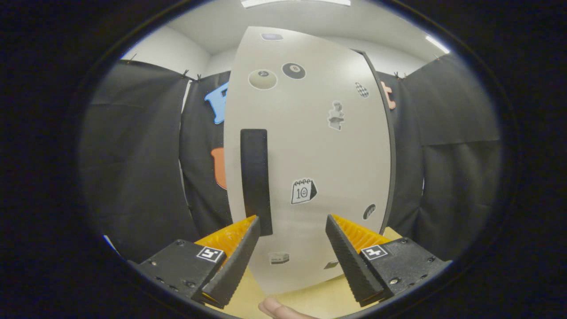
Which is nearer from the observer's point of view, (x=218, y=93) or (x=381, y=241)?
(x=381, y=241)

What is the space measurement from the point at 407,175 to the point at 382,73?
97.6cm

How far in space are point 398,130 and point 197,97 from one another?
1.458 metres

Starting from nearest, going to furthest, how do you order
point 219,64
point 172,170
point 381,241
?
point 381,241 < point 172,170 < point 219,64

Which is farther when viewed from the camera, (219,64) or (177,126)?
(219,64)

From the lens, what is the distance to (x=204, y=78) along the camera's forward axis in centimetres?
77.1

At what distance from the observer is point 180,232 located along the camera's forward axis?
594mm

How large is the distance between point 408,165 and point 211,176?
1.339 meters

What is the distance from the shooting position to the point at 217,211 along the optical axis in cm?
77.1

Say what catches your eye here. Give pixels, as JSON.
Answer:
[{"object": "dark vertical handle", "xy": [255, 177]}, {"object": "worktop", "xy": [310, 301]}]

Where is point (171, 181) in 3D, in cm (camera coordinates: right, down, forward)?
(-70.4, 14.2, 63.8)

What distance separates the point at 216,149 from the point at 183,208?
50.5 centimetres

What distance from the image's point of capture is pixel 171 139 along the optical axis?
652 millimetres

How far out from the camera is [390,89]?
752 millimetres

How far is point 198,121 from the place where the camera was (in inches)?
30.06

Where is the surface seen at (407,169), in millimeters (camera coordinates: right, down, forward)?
(862, 73, 750)

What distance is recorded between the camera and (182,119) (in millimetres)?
737

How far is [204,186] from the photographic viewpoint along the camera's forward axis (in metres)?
0.771
